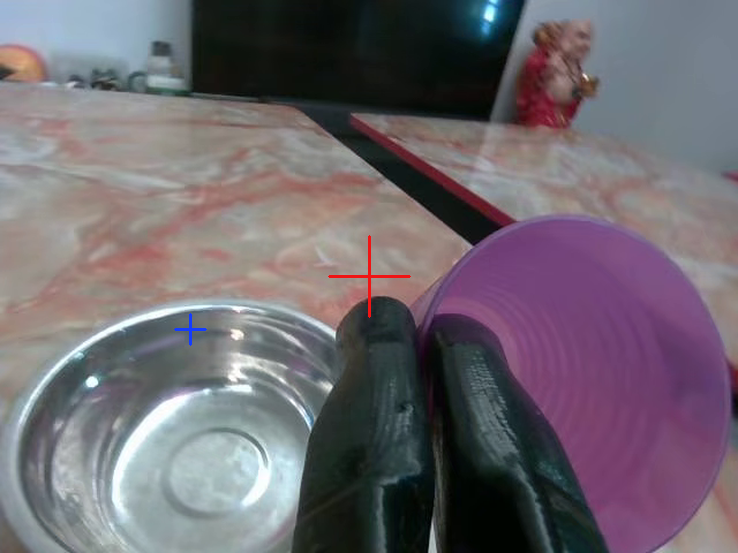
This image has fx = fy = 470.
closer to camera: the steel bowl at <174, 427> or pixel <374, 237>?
The steel bowl at <174, 427> is closer to the camera.
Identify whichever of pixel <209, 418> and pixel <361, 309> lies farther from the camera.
Probably pixel <209, 418>.
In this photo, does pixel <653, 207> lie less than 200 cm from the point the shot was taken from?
Yes
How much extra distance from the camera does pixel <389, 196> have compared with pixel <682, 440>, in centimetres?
Pixel <389, 196> is 46.3 cm farther back.
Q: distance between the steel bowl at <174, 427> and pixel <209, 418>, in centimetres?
approx 1.7 cm
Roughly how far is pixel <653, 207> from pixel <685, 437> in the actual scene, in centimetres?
Around 75.6 cm.
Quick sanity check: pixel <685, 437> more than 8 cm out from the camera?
Yes
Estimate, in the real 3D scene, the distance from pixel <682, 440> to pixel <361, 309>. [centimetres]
It comes to 8.5 cm.
